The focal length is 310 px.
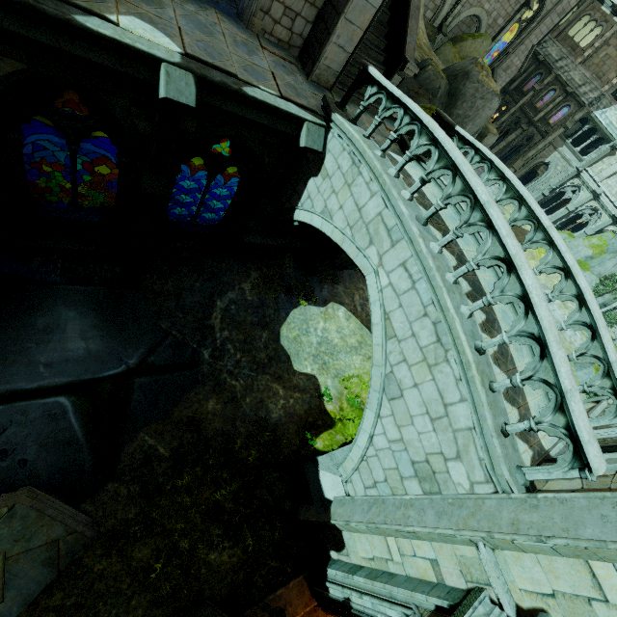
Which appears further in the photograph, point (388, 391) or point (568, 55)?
point (568, 55)

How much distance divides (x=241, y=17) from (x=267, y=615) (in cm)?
1431

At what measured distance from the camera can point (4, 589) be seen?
576 cm

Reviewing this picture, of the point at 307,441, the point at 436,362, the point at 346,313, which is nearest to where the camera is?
the point at 436,362

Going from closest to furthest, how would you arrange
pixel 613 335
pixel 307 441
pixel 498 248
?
1. pixel 498 248
2. pixel 307 441
3. pixel 613 335

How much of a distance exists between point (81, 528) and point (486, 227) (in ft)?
33.1

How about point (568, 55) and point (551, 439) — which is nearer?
point (551, 439)

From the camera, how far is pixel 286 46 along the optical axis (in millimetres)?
8508

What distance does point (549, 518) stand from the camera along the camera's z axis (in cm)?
402

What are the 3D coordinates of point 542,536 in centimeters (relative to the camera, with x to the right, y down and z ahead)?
(298, 290, 393)

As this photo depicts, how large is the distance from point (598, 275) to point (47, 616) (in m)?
41.9

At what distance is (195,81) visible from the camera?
19.4ft

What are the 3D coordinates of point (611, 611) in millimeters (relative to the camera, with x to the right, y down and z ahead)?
(3705, 3705, 3770)

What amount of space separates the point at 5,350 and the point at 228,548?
24.2 feet

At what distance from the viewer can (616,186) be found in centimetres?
3075

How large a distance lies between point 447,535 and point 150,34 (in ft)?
33.5

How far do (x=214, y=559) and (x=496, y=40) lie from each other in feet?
127

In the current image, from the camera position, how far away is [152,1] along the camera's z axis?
6129 mm

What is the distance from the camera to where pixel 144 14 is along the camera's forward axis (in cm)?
576

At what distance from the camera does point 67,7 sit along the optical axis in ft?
15.7

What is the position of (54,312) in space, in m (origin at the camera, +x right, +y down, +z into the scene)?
(-6.97, 0.12, 8.47)

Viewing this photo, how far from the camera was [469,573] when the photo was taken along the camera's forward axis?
5.15 m

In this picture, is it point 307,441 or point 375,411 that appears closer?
point 375,411
